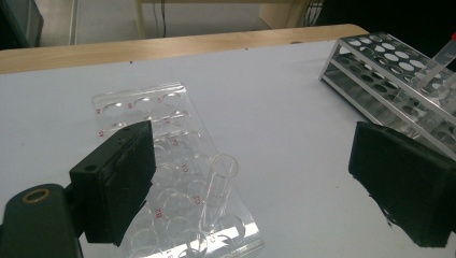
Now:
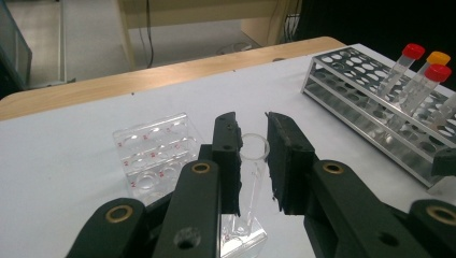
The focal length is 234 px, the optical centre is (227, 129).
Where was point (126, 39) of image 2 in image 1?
[139, 13]
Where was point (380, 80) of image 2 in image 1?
[416, 70]
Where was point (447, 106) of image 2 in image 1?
out of view
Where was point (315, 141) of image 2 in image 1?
[331, 136]
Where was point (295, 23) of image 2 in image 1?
[316, 13]
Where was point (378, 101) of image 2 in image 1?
[411, 95]
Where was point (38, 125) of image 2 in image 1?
[20, 84]
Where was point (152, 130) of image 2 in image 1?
[140, 99]
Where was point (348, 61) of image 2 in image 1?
[379, 47]
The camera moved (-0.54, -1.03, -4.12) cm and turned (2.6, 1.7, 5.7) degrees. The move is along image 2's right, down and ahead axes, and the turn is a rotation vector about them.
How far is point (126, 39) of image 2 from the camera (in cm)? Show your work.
In image 1: (139, 13)
Lens distortion: small
Without the rotation = (139, 13) rotated by (-2.6, -1.7, -5.7) degrees = (122, 34)
Parallax in y = 34 − 39 = -5 px, too small to triangulate
Depth ≈ 146.4 cm
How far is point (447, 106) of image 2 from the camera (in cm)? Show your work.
In image 1: out of view, so can't triangulate
Depth ≈ 31.1 cm
